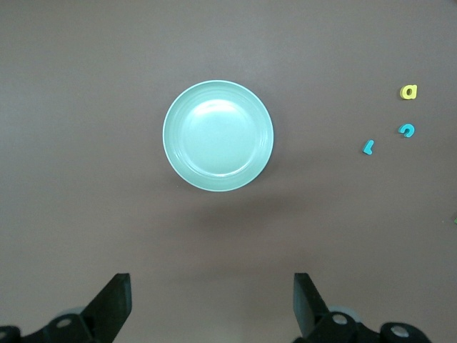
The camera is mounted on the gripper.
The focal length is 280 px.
Point to the green plate, then give the depth in millimeters. Answer: (218, 136), 506 mm
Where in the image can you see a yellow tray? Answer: yellow tray not visible
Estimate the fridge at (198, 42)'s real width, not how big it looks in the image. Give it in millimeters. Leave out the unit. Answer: no fridge visible
